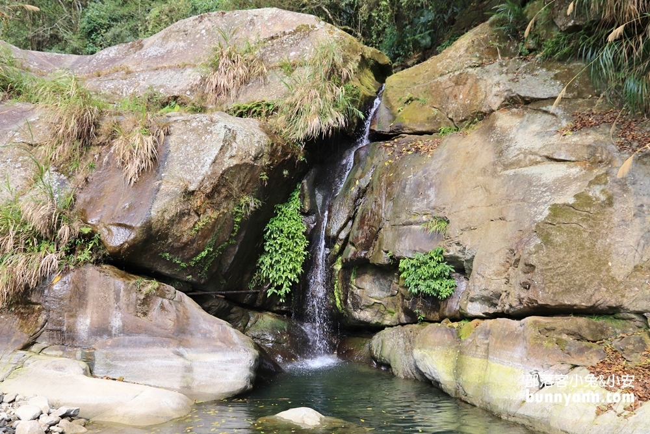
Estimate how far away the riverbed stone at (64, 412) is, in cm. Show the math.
Endpoints: (52, 412), (79, 410)
Physical size ≈ 31.2 cm
Size in the image = √((79 − 52)² + (412 − 410)²) = 27 px
Focal length ≈ 450 px
Depth = focal length × physical size / size in the image = 450 × 31.2 / 27 = 520.0 cm
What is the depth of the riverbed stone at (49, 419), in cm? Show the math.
Endpoints: (40, 424), (59, 416)
Physical size ≈ 22.3 cm
Size in the image = √((59 − 40)² + (424 − 416)²) = 21 px
Depth = focal length × physical size / size in the image = 450 × 22.3 / 21 = 477.9 cm
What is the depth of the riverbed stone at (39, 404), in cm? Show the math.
Endpoints: (28, 398), (50, 411)
Physical size ≈ 28.6 cm
Size in the image = √((50 − 28)² + (411 − 398)²) = 26 px
Depth = focal length × physical size / size in the image = 450 × 28.6 / 26 = 495.0 cm
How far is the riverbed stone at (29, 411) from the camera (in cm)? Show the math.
Endpoints: (14, 414), (41, 410)
Physical size ≈ 29.8 cm
Size in the image = √((41 − 14)² + (414 − 410)²) = 27 px
Depth = focal length × physical size / size in the image = 450 × 29.8 / 27 = 496.7 cm
